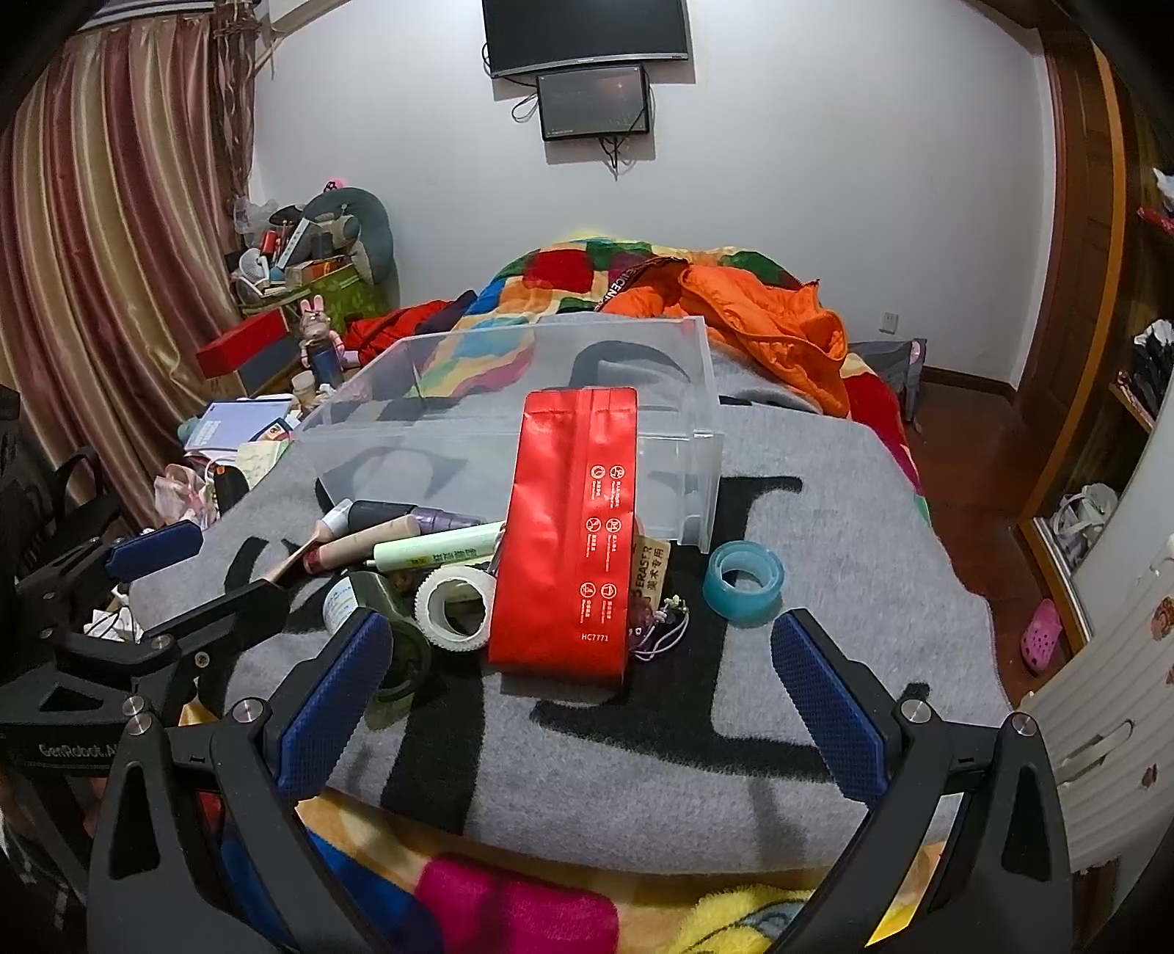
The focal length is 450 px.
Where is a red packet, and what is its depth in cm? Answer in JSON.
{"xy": [560, 601], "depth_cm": 17.4}
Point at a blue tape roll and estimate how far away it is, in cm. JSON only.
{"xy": [727, 601], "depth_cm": 20.1}
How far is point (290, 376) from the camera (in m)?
1.17
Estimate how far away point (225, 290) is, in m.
1.41
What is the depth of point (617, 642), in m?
0.17
